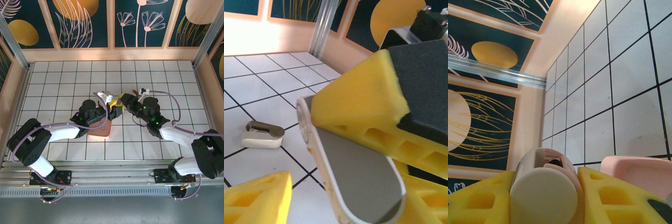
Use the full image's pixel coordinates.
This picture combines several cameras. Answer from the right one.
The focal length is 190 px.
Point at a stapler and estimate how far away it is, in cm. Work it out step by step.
Location: (546, 189)
Edges: (511, 185), (580, 185)
Span in pixels = 580 - 511 = 69 px
Real span ≈ 2.6 cm
Depth = focal length * real span / span in pixels = 190 * 2.6 / 69 = 7.2 cm
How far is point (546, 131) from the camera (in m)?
0.691
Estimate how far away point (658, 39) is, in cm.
28.6
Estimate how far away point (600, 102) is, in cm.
40.3
